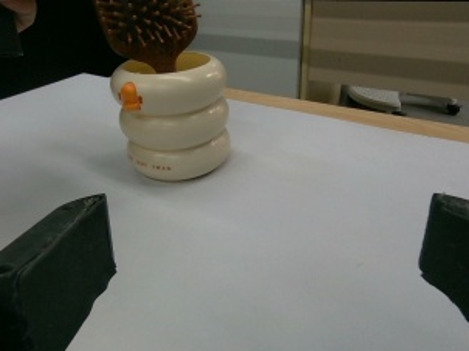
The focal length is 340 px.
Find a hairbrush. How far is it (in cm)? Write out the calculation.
Location: (149, 27)
Edges: (106, 36), (194, 36)
Size in pixels = 194 - 106 = 88 px
True size ≈ 7.3 cm
Distance = focal length · true size / size in pixels = 340 · 7.3 / 88 = 28.2 cm
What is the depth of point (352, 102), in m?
2.000
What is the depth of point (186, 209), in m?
0.282
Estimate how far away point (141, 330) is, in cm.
19.1
